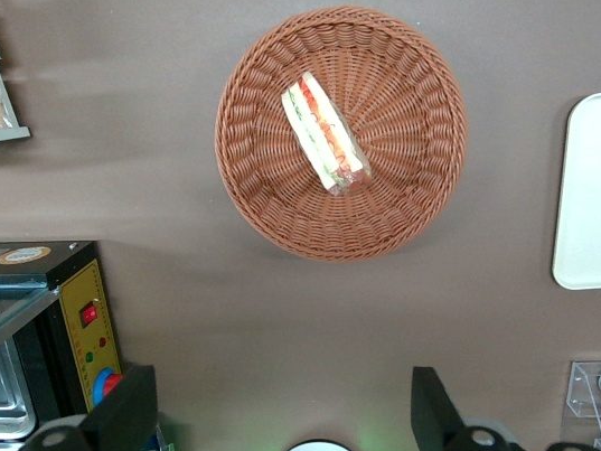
Find the distance between the surface at 257,339 and the surface at 374,123. (Unit: cm)
36.0 cm
Give me the range from the camera to the surface at 374,123. (Unit: cm)
53.0 cm
Looking at this photo, is the surface at 301,383 or the surface at 97,0 farther from where the picture was taken?
the surface at 301,383
how far the surface at 97,0 from the surface at 467,52
(Unit: cm)
44.6 cm
In three-dimensional space, how far apart are the surface at 301,383 and the surface at 472,95? (Unit: cm)
48.5 cm
From the camera, how far is the surface at 90,347? (Unit: cm)
58.8 cm
Could you check if the surface at 472,95 is closer to the camera than 120 cm?
yes
Give the depth of the surface at 257,339 relative to the camera. (Unit: cm)
66.0 cm
